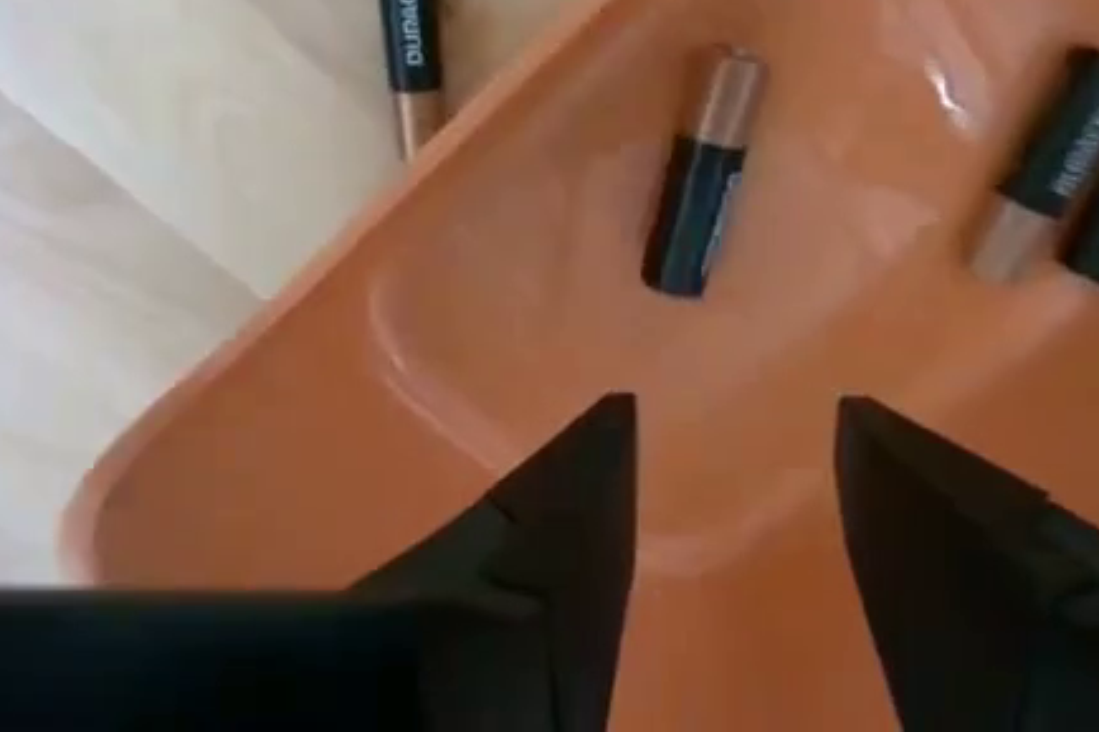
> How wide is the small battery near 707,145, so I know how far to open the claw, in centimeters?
About 1.3 centimeters.
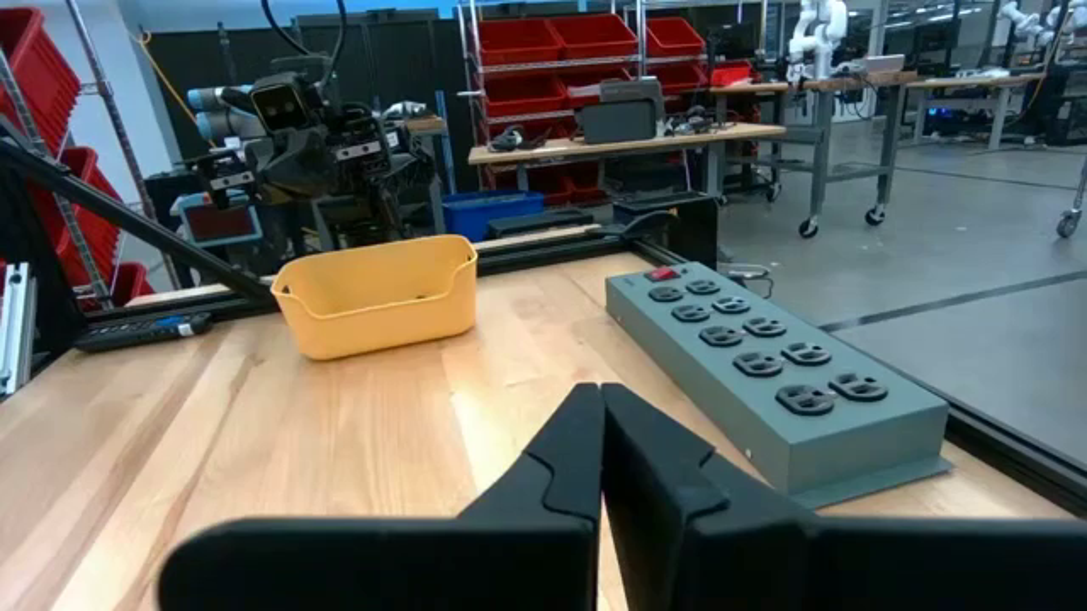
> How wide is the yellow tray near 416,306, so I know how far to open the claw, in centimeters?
About 18.0 centimeters.
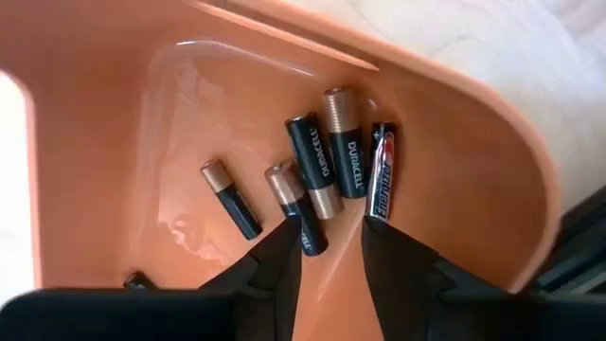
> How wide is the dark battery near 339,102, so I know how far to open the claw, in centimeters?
About 1.4 centimeters.
